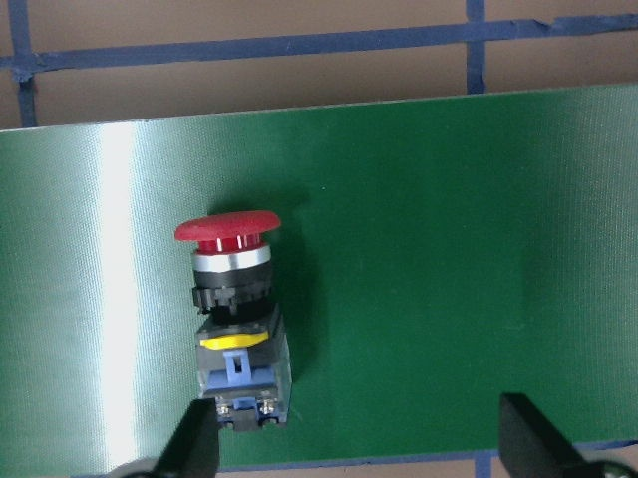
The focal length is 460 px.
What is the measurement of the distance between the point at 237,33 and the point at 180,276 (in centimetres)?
13.6

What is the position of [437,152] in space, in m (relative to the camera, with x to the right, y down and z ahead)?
(0.047, -0.035, 0.189)

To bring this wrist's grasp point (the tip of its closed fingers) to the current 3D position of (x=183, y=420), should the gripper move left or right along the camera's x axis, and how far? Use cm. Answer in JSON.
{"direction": "left", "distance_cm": 5.0}

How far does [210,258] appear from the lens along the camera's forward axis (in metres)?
0.168

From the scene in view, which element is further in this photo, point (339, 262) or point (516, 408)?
point (339, 262)

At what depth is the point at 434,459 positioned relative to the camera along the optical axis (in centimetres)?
28.4

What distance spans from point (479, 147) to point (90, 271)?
0.171 metres

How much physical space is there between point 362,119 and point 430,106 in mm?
28

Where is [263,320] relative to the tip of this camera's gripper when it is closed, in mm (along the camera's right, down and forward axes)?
(-33, -28, 11)

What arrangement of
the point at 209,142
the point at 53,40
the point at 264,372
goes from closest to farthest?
the point at 264,372
the point at 209,142
the point at 53,40

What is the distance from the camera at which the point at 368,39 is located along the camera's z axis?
9.71 inches

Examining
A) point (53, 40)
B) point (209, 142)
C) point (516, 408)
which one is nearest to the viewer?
point (516, 408)

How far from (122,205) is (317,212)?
82mm

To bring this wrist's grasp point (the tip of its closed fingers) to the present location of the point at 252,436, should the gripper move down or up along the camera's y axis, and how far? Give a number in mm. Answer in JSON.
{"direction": "down", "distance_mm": 29}

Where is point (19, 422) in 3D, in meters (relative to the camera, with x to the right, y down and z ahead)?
(-0.134, 0.082, 0.204)

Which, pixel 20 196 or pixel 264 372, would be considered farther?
pixel 20 196

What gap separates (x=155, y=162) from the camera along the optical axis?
19.0 centimetres

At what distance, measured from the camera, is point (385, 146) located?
0.189m

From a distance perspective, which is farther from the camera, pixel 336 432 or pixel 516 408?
pixel 336 432

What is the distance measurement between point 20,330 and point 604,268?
25.2 centimetres

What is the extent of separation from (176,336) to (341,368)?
7.2 cm

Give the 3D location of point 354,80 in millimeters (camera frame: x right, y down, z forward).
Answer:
(18, -86, 250)

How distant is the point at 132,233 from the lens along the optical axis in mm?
195

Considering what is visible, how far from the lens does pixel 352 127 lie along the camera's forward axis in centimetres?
18.7

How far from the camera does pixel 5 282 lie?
0.650 feet

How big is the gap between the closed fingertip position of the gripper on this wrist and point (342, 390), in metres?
0.042

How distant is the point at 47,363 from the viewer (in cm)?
20.2
